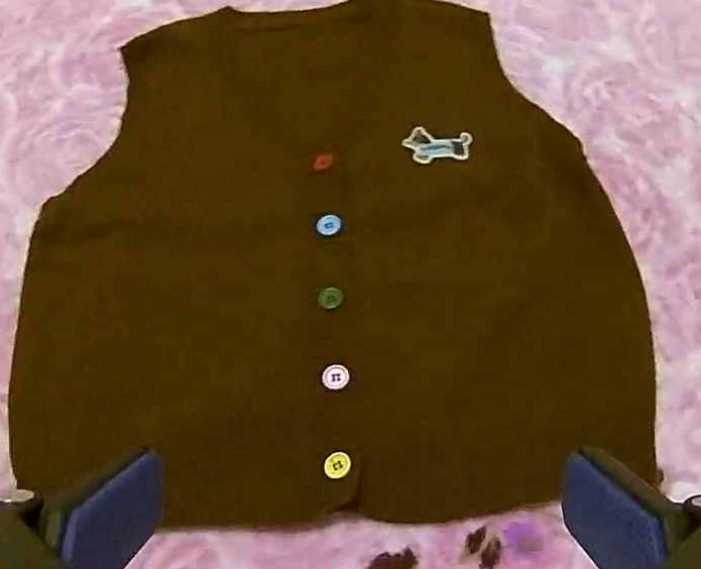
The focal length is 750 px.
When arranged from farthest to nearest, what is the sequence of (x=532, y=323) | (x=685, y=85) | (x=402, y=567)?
1. (x=685, y=85)
2. (x=532, y=323)
3. (x=402, y=567)

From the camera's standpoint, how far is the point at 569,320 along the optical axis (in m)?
0.536

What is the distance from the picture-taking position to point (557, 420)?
19.60 inches

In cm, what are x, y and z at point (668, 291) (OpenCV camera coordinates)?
(24.6, 0.4, 55.5)

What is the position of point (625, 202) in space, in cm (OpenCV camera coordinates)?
(22.7, -6.9, 59.8)

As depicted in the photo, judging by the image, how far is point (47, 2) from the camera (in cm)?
79.4

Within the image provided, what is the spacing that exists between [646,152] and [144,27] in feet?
1.693

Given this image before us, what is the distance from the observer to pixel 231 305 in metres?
0.563

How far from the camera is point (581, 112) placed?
2.136ft

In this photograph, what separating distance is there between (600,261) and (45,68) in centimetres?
58.1

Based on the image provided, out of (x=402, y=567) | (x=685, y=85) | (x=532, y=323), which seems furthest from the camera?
(x=685, y=85)

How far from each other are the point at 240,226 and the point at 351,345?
0.142 metres

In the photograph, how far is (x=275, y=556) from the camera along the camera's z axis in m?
0.473

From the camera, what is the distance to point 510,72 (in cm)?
68.2

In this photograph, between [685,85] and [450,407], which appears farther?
[685,85]

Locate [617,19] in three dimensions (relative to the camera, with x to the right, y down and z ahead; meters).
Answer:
(0.274, -0.274, 0.716)

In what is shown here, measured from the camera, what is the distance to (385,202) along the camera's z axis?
606 millimetres

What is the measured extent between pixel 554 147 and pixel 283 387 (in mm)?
300

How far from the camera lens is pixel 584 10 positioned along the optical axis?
0.724 meters

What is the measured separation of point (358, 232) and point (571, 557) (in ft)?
0.952

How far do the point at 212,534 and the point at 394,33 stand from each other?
489mm

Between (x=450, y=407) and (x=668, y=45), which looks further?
(x=668, y=45)
